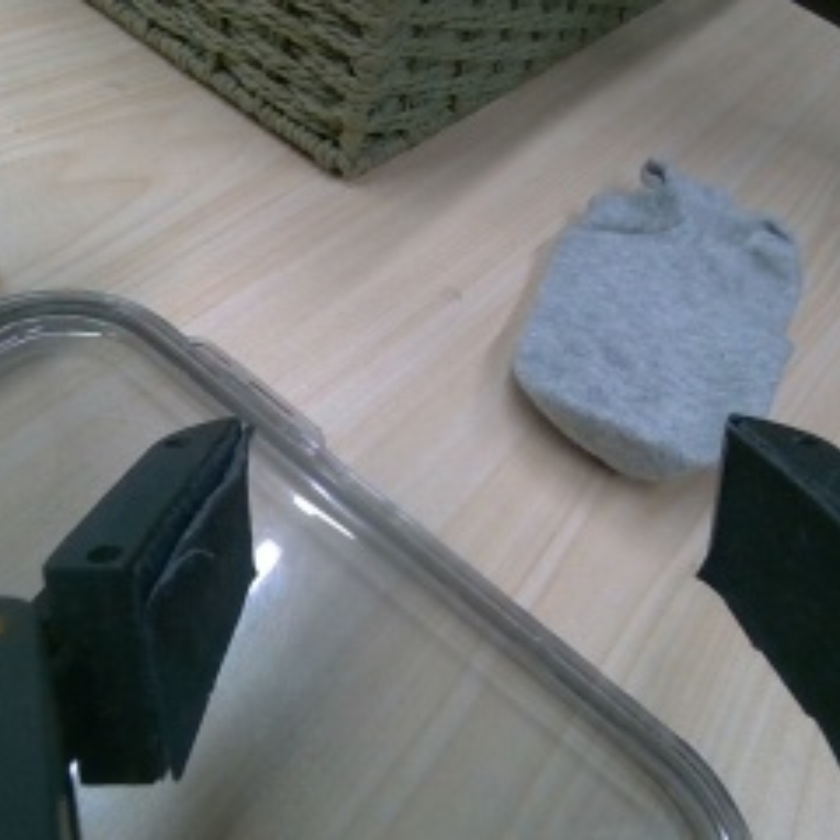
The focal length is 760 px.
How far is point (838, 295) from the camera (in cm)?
27.5
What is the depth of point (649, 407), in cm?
20.8
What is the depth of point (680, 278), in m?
0.243
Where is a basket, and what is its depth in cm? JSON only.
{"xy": [355, 75], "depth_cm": 21.2}
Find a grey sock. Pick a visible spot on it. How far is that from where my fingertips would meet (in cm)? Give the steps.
Where the fingertips would meet: pixel (475, 470), depth ≈ 11.4 cm
Grey sock: pixel (652, 348), depth ≈ 22.2 cm
Forward = object depth − fingertip depth = 22.2 − 11.4 = 10.8 cm
Right of the fingertips ≈ 6.1 cm
Down from the fingertips ≈ -2.9 cm
Straight-line distance = √(forward² + right² + down²) = √(10.8² + 6.1² + (-2.9)²) = 12.7 cm
